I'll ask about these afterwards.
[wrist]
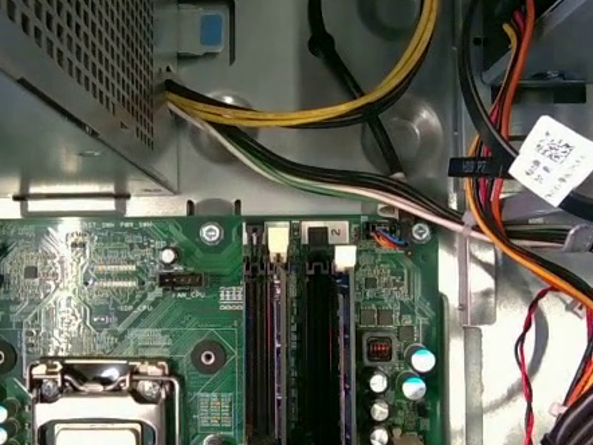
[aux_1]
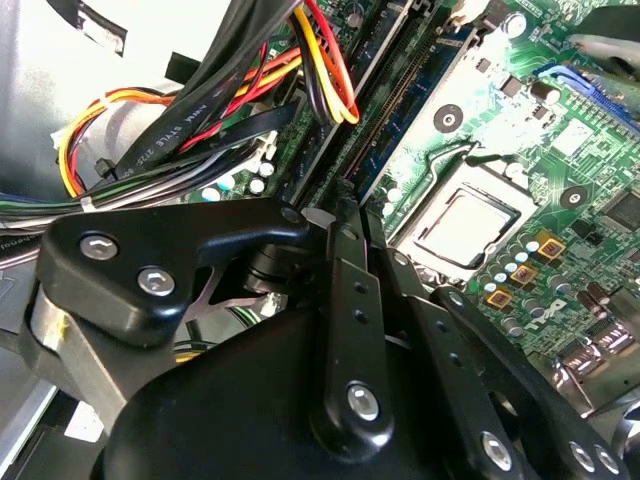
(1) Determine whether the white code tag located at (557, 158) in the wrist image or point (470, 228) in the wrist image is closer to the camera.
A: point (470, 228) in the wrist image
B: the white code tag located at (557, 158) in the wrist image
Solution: B
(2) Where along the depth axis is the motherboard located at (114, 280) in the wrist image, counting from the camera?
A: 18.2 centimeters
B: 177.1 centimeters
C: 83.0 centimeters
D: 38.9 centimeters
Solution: A
